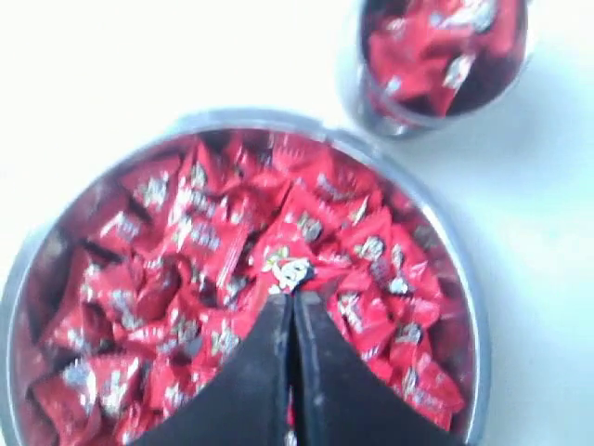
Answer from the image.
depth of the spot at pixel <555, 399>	255 mm
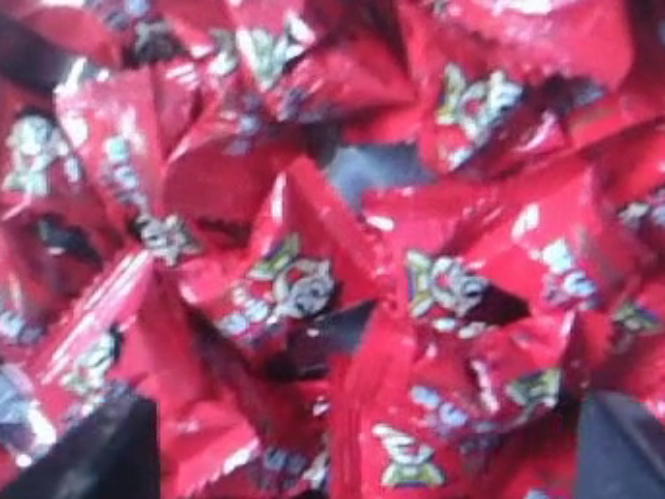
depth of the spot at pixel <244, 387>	168 mm
